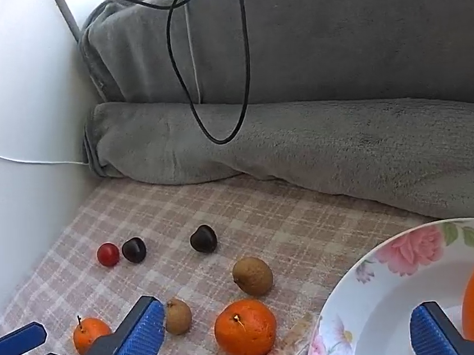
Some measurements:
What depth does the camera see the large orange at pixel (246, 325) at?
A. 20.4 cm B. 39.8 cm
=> A
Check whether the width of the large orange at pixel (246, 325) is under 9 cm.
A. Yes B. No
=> A
